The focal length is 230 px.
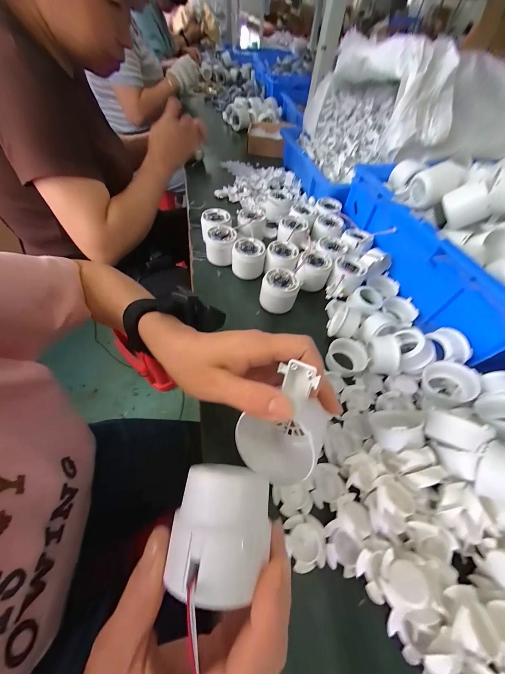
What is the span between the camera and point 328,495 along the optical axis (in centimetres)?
24.2

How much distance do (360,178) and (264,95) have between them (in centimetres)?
95.4

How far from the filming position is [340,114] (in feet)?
2.014

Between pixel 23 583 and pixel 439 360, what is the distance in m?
0.458

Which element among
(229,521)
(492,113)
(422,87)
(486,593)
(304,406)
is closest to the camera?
(229,521)

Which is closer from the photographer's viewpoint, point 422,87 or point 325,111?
point 422,87

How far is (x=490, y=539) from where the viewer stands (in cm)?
20.7

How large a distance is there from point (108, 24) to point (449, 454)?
2.592ft

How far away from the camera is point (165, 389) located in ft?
3.369

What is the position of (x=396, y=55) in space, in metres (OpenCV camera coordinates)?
(0.251, -0.491, 0.400)

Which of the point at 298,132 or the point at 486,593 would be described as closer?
the point at 486,593

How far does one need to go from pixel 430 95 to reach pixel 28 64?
657mm

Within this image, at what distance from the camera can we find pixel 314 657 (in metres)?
0.193

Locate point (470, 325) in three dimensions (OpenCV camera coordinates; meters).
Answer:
(0.290, -0.015, 0.306)

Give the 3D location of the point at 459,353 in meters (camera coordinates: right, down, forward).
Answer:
(0.264, 0.022, 0.293)

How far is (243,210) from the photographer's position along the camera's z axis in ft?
1.504

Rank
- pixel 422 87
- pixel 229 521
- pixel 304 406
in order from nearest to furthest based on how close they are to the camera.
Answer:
1. pixel 229 521
2. pixel 304 406
3. pixel 422 87

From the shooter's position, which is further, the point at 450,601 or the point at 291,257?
the point at 291,257

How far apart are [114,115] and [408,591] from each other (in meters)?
1.436

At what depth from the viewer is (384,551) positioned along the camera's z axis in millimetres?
203

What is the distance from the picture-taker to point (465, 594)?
0.594 feet

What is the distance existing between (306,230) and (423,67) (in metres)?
0.319

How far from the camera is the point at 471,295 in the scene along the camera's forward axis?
0.975 ft
